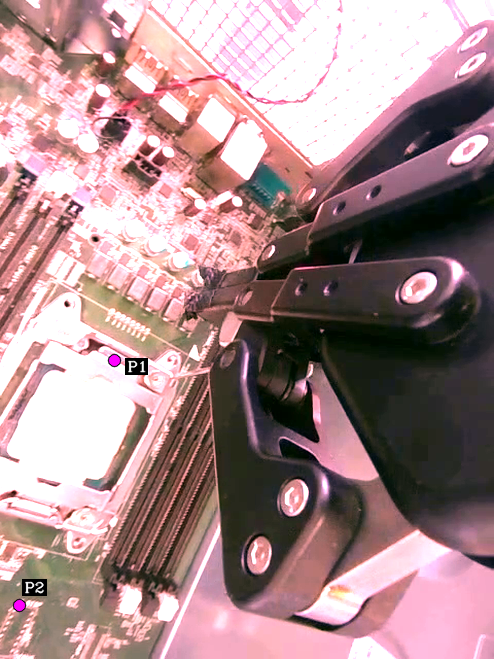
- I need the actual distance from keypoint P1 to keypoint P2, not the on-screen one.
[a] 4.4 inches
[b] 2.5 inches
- a
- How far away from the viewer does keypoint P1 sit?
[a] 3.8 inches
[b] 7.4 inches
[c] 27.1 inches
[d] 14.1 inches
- b
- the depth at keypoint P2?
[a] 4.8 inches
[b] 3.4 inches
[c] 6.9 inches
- c
